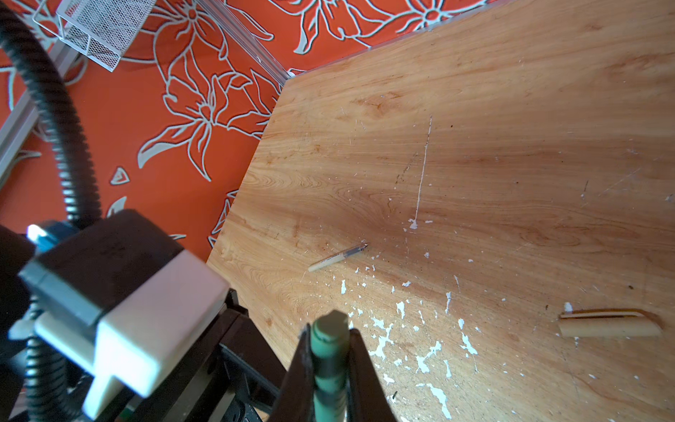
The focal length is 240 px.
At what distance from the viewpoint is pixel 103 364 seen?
74mm

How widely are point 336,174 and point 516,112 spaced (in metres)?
0.291

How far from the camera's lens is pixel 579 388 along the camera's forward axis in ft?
0.689

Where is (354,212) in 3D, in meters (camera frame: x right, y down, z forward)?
(0.029, 0.002, 0.421)

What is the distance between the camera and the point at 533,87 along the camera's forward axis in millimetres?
312

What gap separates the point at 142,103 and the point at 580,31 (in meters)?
0.818

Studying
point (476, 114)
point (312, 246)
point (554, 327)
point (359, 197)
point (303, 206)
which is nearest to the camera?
point (554, 327)

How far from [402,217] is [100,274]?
0.337 meters

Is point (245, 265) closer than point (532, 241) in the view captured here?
No

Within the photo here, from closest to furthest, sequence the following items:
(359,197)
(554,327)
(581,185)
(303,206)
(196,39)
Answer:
(554,327) < (581,185) < (359,197) < (303,206) < (196,39)

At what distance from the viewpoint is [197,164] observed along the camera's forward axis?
0.673 meters

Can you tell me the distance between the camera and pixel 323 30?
597 mm

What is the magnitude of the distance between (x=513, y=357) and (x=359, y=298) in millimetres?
183

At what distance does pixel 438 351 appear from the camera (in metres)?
0.278

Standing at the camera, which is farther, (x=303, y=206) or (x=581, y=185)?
(x=303, y=206)

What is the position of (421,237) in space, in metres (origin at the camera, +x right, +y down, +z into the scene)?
(0.114, 0.033, 0.335)

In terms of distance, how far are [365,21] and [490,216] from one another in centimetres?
48.7

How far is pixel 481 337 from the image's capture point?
10.20 inches

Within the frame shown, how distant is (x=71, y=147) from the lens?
0.080 metres

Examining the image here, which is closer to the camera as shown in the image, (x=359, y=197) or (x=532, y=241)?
(x=532, y=241)

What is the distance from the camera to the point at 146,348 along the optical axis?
6.6 centimetres

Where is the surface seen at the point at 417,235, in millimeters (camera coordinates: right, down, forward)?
(110, 31, 338)

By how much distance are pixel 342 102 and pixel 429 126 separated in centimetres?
24.5
